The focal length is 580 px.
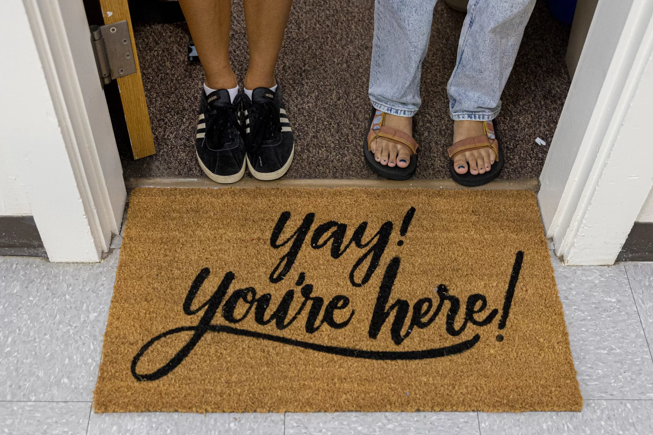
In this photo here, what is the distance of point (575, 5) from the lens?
1.61 metres

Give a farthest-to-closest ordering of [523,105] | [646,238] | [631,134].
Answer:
[523,105]
[646,238]
[631,134]

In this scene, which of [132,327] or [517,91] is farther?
[517,91]

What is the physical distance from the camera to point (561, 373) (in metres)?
1.01

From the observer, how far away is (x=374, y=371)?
3.32 ft

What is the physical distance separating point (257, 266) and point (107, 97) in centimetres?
50

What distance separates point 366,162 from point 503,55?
371mm

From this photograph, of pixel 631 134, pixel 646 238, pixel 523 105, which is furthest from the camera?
pixel 523 105

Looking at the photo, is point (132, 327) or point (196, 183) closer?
point (132, 327)

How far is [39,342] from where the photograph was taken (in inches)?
41.1

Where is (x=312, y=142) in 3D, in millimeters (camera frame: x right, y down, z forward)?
(-34, -179, 1390)

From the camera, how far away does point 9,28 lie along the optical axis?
2.76ft

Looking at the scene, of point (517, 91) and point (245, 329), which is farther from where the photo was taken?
point (517, 91)

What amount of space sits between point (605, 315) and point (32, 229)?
110 cm

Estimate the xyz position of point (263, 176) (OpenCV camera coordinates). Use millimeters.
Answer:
(-138, -91, 1286)

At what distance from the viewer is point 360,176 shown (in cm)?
133

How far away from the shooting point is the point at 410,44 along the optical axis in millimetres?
1207

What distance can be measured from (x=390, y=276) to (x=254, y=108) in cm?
49

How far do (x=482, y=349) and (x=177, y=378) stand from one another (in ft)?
1.76

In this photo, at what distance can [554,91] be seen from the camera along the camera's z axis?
4.95ft

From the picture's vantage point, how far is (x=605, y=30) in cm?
95

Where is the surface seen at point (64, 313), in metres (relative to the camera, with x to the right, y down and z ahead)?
(-0.49, 0.18, 1.08)

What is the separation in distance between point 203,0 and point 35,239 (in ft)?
1.86
